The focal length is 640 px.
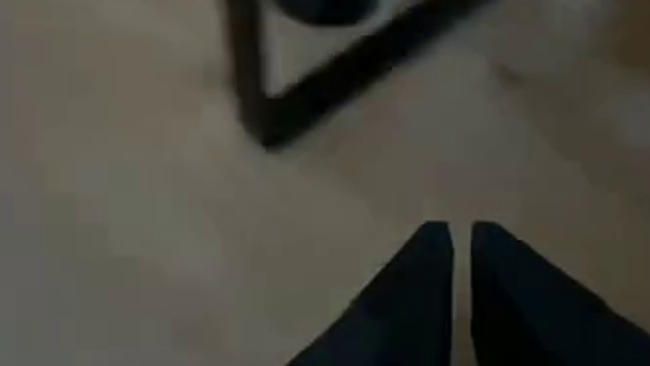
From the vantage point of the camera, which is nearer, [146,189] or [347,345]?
[347,345]

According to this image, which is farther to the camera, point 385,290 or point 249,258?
point 249,258

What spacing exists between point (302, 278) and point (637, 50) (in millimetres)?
114

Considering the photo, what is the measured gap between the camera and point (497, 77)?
163mm

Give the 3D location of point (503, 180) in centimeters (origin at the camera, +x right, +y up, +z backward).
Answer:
(4.2, 0.1, -14.7)

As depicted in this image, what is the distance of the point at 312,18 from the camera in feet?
0.55

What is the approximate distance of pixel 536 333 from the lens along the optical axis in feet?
0.22

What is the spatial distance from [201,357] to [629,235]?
9.5 cm

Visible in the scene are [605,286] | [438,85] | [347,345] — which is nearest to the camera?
[347,345]

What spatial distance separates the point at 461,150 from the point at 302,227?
0.04 m

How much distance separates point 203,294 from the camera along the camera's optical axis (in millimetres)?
131

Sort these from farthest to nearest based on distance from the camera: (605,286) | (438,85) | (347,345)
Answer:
1. (438,85)
2. (605,286)
3. (347,345)

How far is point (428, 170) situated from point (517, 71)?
0.136 ft

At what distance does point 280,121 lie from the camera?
0.15 meters

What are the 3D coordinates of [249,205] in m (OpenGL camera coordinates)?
(-0.016, -0.005, -0.142)

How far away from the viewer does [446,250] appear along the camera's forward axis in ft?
0.30

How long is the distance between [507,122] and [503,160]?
12mm

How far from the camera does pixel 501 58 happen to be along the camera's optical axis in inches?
6.58

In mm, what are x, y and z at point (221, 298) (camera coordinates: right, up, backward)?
(-20, -22, -131)

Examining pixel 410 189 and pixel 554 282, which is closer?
pixel 554 282

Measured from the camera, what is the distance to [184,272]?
0.439 ft

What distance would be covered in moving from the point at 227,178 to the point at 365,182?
0.03m

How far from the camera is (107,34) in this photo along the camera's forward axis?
6.60 inches
